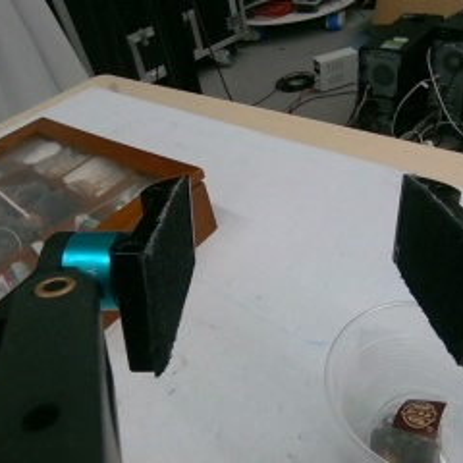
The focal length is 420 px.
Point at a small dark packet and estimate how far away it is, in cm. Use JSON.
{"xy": [406, 442], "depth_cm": 18.8}
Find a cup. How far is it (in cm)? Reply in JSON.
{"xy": [390, 367], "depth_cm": 19.6}
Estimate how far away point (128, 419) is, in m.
0.255
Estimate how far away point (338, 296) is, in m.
0.300
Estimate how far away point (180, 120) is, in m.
0.550
